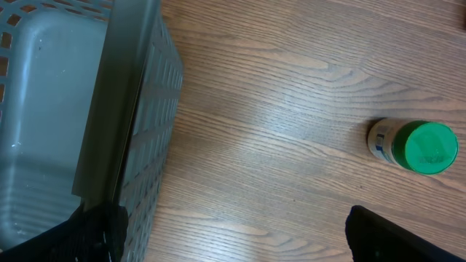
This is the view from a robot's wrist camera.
Does the grey basket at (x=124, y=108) lie left or right of the jaws? Return JSON.

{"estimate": "left"}

What's the image-vertical offset of the grey basket from the gripper's line in the wrist camera in centimeters? Roughly is fine. Return JSON. Use signs: + is up.

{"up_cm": 4}

Could you estimate how far the bottle is from the fingertips of the gripper in centimeters? Roughly is fine. Return JSON.

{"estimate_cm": 29}

